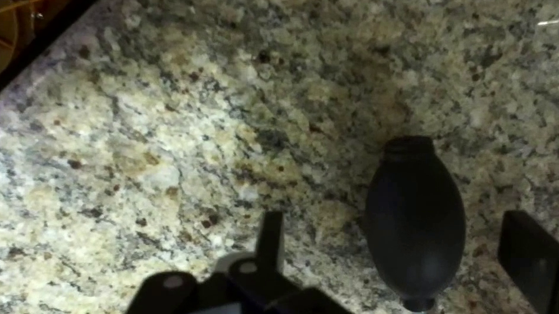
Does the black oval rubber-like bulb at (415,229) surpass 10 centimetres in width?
no
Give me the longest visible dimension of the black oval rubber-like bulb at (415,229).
9.4 centimetres
